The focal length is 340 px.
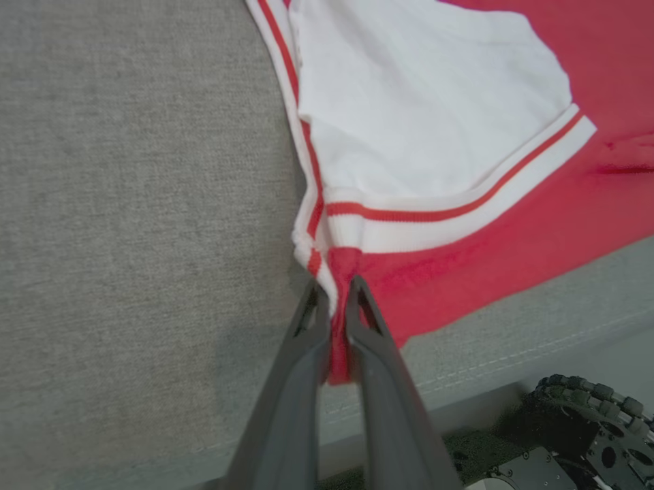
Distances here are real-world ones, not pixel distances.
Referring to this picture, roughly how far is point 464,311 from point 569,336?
0.080 metres

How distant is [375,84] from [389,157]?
0.033 metres

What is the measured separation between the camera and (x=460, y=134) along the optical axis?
15.0 cm

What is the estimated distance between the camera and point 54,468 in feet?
0.385

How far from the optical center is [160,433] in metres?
0.125

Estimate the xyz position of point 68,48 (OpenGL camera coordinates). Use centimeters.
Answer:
(-9.3, 7.1, -12.0)

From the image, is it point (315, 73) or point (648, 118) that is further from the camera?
point (648, 118)

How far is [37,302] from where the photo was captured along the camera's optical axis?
0.111m

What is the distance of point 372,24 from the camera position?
13.8 cm

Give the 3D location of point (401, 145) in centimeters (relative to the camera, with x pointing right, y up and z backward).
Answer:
(3.2, 4.2, -14.1)

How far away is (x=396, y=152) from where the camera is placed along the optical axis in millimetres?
139

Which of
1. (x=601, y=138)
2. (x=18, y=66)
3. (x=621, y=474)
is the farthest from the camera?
(x=621, y=474)

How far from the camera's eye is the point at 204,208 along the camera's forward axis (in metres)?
0.125

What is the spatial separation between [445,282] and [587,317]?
0.107m

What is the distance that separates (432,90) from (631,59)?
15.7cm

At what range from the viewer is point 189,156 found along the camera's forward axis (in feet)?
0.412

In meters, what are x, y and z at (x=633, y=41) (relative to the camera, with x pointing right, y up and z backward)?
(0.196, 0.131, -0.192)

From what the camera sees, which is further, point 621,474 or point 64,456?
point 621,474

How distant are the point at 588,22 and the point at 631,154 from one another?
3.29 inches

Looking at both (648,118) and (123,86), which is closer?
(123,86)

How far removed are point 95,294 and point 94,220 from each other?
25 mm

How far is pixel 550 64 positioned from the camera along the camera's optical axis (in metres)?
0.168

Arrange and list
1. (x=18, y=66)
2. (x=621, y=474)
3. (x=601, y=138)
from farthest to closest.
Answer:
1. (x=621, y=474)
2. (x=601, y=138)
3. (x=18, y=66)
